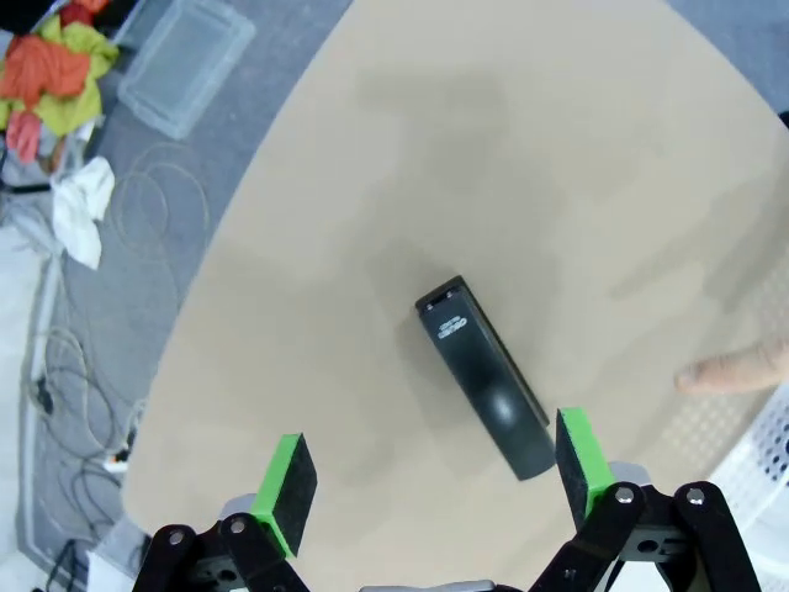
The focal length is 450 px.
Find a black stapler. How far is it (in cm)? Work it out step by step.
Pixel: (483, 376)
Edges: (465, 395), (514, 365)
Span in pixels = √((514 − 465)² + (395 − 365)²) = 57 px
Real span ≈ 3.1 cm
Distance = focal length × real span / span in pixels = 450 × 3.1 / 57 = 24.5 cm
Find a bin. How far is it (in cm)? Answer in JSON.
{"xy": [185, 62], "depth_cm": 104.7}
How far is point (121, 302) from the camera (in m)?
1.213
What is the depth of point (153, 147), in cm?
110.8
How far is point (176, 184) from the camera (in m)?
1.127
